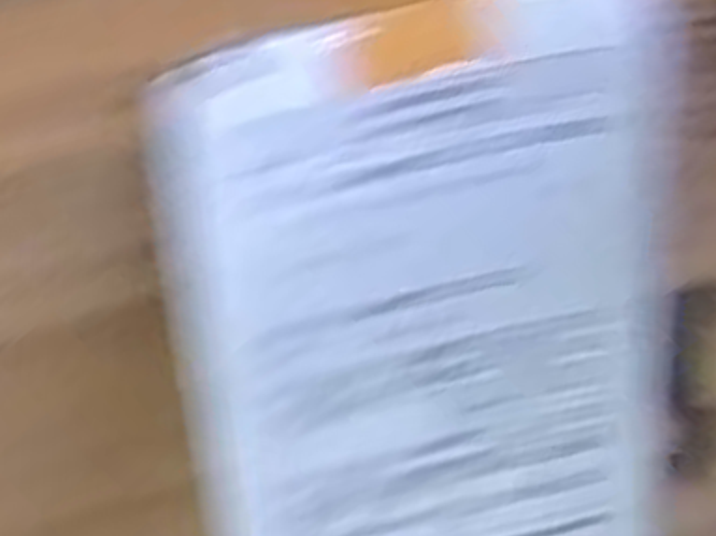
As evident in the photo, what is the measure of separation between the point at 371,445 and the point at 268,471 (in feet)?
0.115

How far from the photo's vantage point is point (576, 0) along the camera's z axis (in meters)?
0.406

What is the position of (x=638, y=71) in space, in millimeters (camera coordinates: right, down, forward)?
(84, -59, 423)

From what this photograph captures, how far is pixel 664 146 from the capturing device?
44.6 centimetres

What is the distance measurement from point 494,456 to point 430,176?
10.6cm

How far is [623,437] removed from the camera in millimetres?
478

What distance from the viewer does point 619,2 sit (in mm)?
412

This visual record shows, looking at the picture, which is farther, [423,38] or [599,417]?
[599,417]

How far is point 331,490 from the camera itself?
0.447m

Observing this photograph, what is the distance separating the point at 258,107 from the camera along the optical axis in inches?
14.84

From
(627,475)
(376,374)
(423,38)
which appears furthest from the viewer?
(627,475)

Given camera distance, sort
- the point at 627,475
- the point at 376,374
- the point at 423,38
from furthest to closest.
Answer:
the point at 627,475, the point at 376,374, the point at 423,38

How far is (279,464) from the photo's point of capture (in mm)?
435

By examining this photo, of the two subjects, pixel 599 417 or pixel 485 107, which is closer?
pixel 485 107

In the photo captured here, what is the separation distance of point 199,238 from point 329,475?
10.0 centimetres

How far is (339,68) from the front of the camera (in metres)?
0.384

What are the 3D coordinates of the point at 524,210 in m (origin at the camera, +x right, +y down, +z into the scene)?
(0.050, -0.018, 0.428)

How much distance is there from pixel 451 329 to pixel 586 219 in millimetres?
54

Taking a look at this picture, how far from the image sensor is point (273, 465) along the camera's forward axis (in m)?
0.434

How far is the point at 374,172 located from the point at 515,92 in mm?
48

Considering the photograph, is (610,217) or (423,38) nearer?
(423,38)

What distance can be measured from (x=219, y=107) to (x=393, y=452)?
0.451 feet

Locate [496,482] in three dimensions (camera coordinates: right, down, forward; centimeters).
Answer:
(4.6, 7.2, 46.8)
